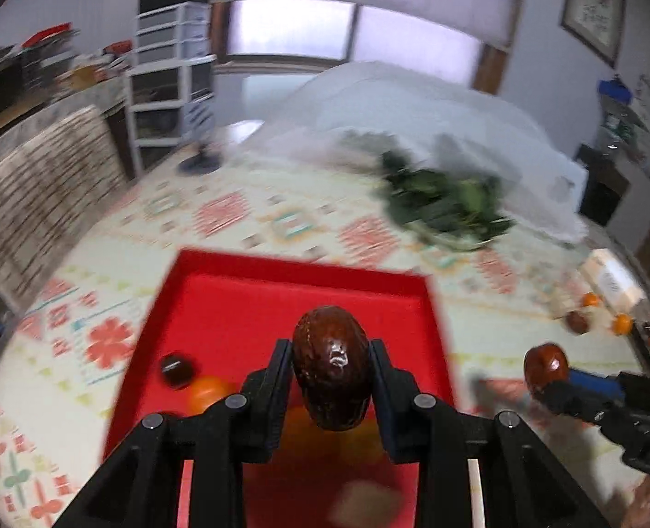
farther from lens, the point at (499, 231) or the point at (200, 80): the point at (200, 80)
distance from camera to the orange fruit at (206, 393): 0.151 meters
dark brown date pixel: (331, 368)
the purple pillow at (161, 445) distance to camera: purple pillow not found
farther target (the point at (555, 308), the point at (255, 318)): the point at (555, 308)
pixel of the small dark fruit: (177, 369)
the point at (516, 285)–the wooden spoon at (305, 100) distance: not in the image
